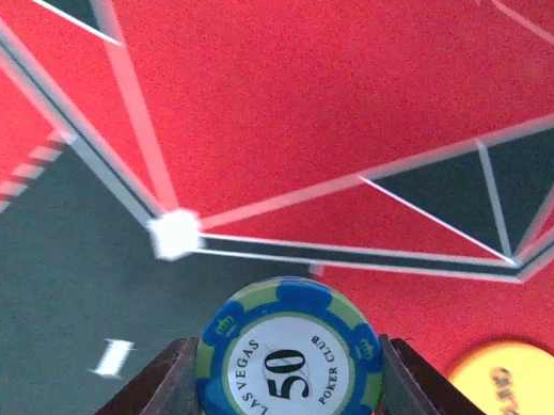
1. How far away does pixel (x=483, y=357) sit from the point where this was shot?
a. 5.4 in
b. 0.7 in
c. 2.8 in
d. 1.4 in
a.
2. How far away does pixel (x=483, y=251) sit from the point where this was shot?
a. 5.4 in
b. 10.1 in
a.
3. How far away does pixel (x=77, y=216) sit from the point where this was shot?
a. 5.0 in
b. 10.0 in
a.
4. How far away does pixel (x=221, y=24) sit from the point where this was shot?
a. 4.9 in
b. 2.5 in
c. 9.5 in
a.
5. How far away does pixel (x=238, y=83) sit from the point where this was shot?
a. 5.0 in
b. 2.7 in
a.
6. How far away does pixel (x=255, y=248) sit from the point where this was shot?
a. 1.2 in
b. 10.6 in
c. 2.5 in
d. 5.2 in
d.
